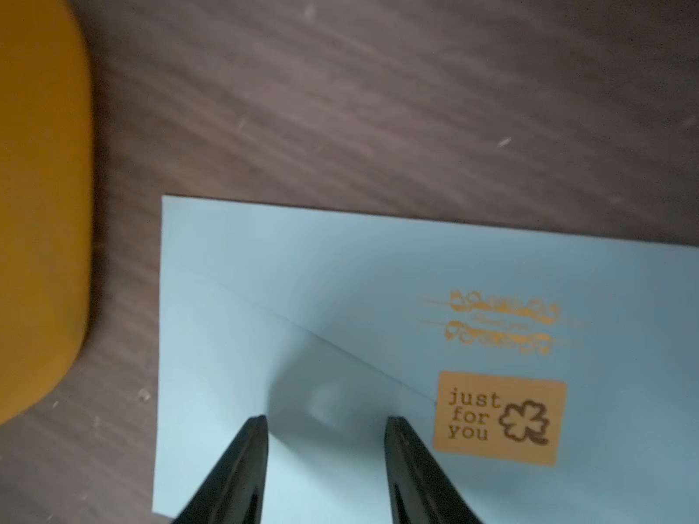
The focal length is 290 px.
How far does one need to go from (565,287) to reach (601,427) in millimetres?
40

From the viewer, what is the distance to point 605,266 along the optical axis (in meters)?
0.09

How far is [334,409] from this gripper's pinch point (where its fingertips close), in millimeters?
6

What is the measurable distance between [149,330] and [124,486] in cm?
6.1

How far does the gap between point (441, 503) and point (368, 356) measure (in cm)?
3.9

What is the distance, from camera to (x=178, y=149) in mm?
94

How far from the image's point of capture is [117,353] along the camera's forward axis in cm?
10.4

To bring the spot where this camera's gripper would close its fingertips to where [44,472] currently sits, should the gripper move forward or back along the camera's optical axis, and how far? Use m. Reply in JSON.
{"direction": "forward", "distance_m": 0.018}

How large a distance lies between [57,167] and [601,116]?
15.0cm

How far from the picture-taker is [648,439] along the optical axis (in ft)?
0.29

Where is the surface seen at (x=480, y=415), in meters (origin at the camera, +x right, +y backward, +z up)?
(0.040, -0.094, -0.045)

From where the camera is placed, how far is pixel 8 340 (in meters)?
0.07

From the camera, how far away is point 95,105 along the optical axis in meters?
0.09

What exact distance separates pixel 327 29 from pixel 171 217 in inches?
2.90

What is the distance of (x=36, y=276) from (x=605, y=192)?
0.16 m

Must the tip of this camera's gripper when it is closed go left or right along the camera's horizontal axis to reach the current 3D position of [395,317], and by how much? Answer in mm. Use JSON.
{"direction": "right", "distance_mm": 18}

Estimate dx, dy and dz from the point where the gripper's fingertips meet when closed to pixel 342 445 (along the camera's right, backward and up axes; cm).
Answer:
(0.2, -0.3, -0.6)

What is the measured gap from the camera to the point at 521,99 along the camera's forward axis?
0.272ft

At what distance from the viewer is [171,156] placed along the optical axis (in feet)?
0.31

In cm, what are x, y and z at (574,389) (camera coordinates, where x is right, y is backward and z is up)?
(6.6, -8.9, -3.5)

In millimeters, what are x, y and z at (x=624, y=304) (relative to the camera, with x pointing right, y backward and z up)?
(76, -86, -11)

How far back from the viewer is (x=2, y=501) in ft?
0.38
